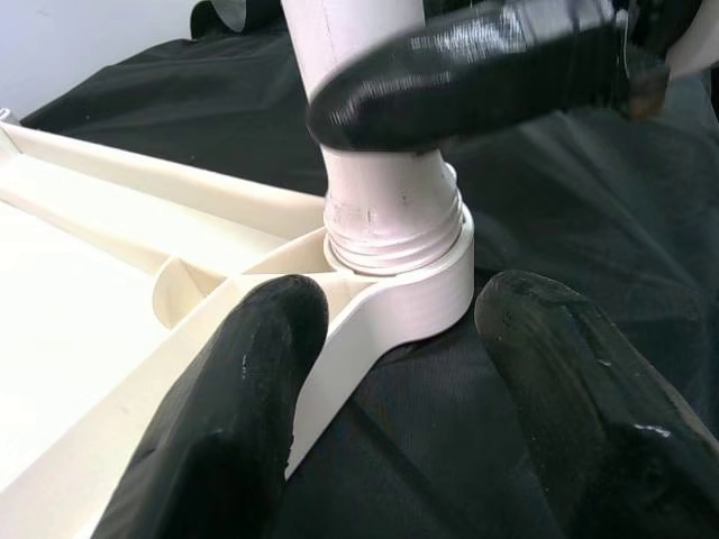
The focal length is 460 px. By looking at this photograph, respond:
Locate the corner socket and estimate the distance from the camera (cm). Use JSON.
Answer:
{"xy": [411, 288], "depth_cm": 17.4}

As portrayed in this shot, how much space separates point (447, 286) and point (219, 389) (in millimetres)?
129

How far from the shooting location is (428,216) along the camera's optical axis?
0.549ft

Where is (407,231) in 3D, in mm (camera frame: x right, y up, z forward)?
(17, 14, 169)

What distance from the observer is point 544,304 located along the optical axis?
0.253 ft

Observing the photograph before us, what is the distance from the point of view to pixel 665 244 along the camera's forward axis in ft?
0.670

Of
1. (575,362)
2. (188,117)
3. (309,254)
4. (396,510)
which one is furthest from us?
(188,117)

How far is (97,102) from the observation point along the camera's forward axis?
0.488 metres

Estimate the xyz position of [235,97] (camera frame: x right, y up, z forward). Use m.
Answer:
(-0.125, 0.172, 0.452)

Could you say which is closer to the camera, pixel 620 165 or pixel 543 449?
pixel 543 449

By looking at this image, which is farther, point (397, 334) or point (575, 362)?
point (397, 334)

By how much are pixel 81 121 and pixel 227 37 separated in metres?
0.205

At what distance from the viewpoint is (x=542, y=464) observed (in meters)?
0.074

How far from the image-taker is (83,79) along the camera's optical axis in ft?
1.776

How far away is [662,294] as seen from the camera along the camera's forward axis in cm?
18.7

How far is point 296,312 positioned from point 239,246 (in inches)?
6.28

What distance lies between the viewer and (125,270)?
0.252 m

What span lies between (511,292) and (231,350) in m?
0.053
